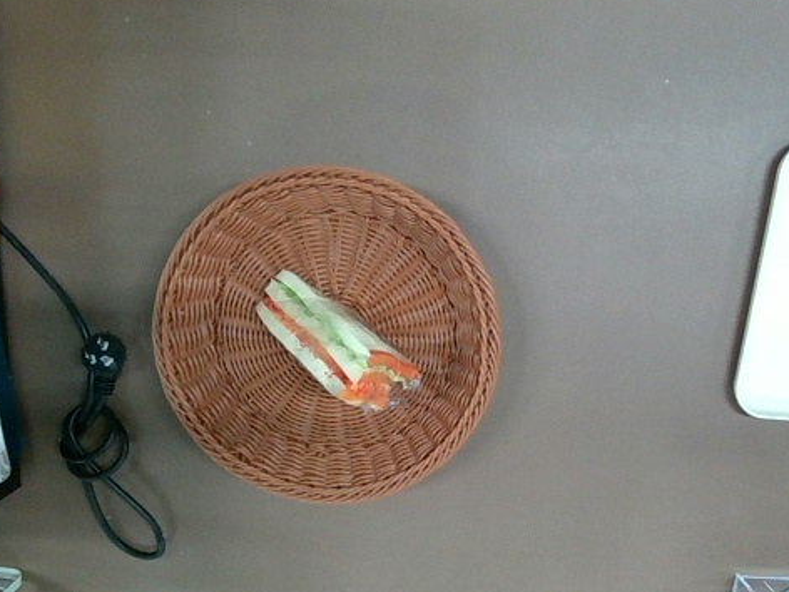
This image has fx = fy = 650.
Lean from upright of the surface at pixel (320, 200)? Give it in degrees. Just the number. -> 39
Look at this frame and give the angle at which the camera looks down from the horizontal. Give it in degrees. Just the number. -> 84
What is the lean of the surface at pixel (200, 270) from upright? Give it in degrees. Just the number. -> 38
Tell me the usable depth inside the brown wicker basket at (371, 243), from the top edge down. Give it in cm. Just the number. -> 4.5
